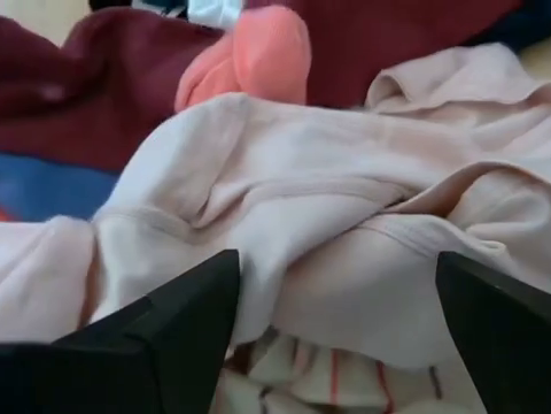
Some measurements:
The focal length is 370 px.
Is the surface at (308,330) more distant from the camera than 270 millimetres? Yes or no?

No.

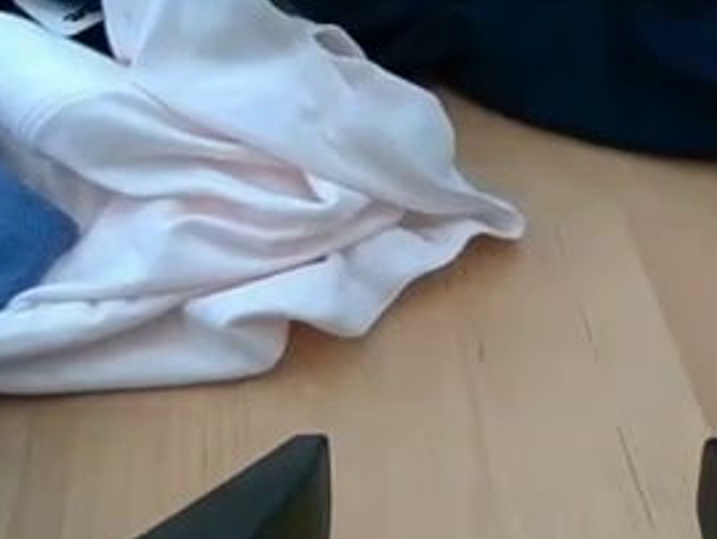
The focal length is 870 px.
Is the surface at (531,337) more distant from the camera than 100 millimetres? Yes or no?

Yes.

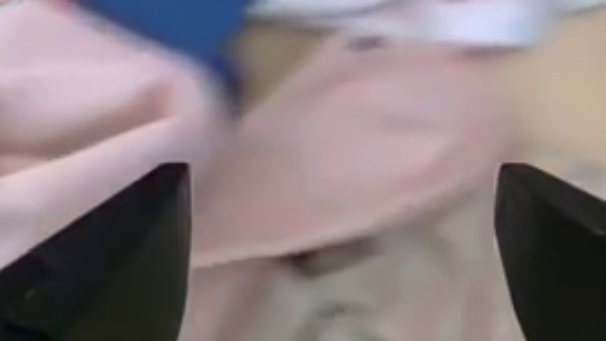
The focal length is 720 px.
Is the surface at (532,100) more distant from the camera than 120 millimetres? Yes or no?

Yes.

